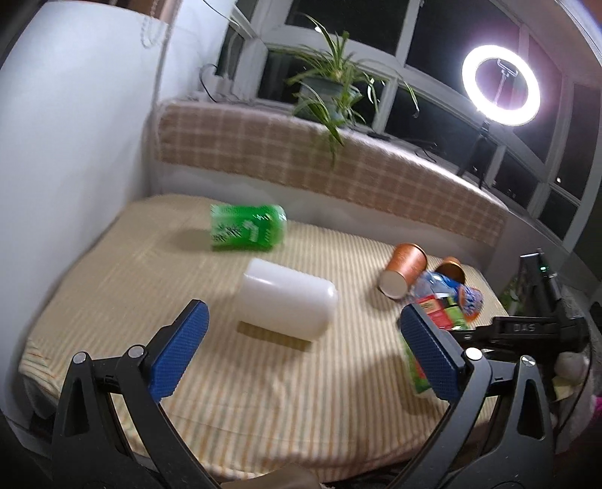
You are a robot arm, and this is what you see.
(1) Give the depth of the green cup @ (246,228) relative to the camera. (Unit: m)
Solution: The depth is 0.336 metres.
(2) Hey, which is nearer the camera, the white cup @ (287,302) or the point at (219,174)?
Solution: The white cup @ (287,302) is the nearer one.
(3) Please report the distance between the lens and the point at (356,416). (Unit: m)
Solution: 0.178 metres.
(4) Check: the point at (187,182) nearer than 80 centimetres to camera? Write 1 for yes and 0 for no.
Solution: 1
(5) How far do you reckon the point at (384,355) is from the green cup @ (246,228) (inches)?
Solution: Estimated: 10.3 inches.
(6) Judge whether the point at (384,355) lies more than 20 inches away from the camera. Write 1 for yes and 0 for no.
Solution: 0
